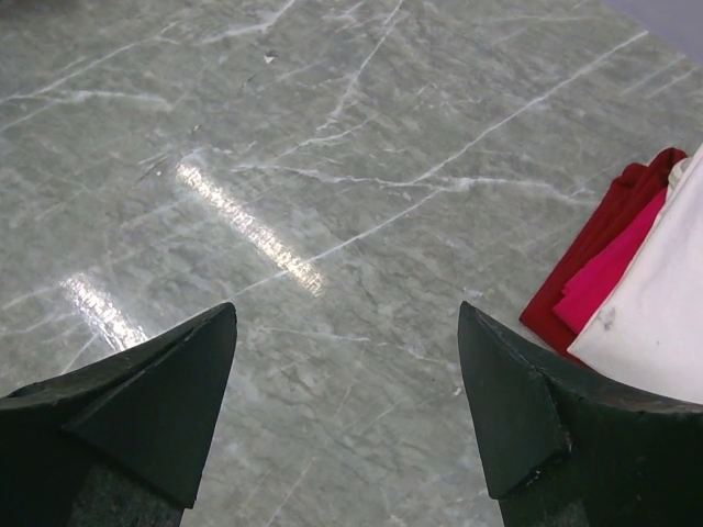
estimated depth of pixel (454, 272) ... 14.8 inches
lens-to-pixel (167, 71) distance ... 16.9 inches
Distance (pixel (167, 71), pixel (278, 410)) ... 13.5 inches
